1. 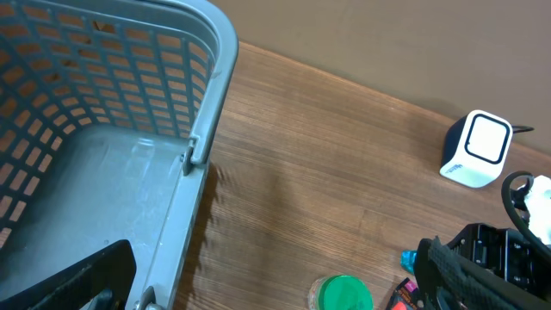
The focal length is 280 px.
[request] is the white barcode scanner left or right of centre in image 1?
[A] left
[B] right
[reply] B
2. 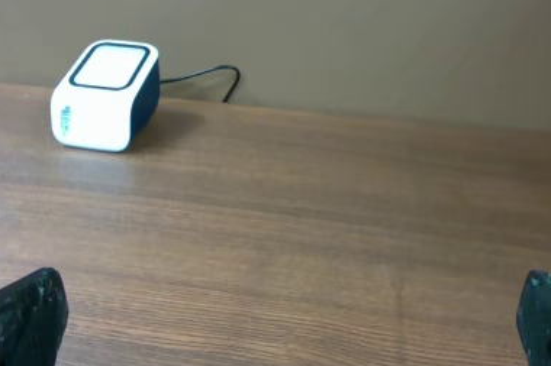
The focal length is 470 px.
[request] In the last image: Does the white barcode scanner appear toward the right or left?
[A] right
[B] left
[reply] B
